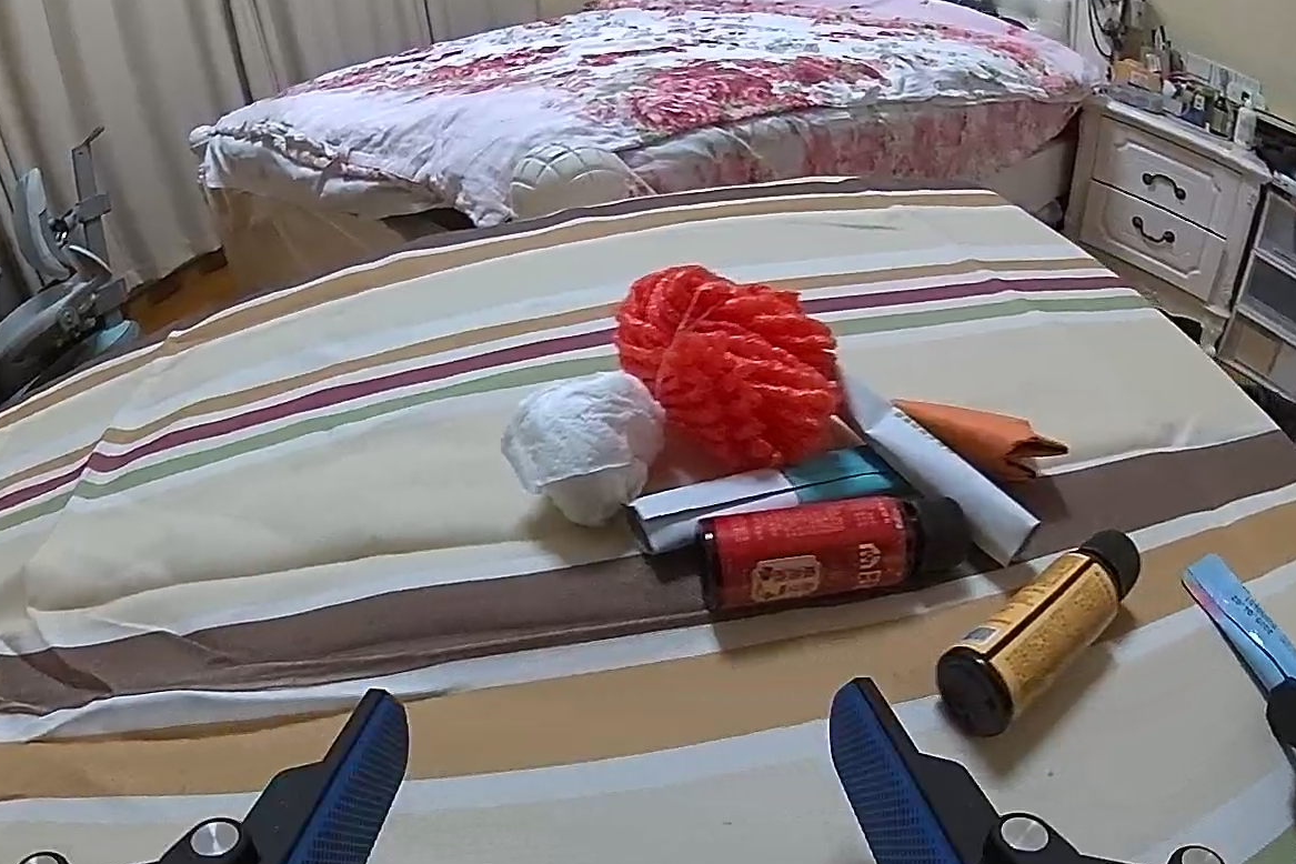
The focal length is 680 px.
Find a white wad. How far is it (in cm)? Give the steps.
Pixel: (586, 444)
Endpoints: (544, 497), (631, 375)
Apparent size = √((631 − 544)² + (497 − 375)²) = 150 px
Physical size ≈ 4.3 cm
Distance = focal length × physical size ÷ apparent size = 680 × 4.3 ÷ 150 = 19.5 cm
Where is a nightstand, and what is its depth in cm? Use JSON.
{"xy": [1164, 211], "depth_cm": 116.8}
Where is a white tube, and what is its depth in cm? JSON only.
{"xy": [942, 478], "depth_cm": 17.8}
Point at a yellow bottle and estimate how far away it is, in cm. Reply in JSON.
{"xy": [1042, 633], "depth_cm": 13.4}
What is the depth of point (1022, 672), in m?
0.129
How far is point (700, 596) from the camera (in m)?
0.180
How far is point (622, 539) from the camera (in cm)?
19.6
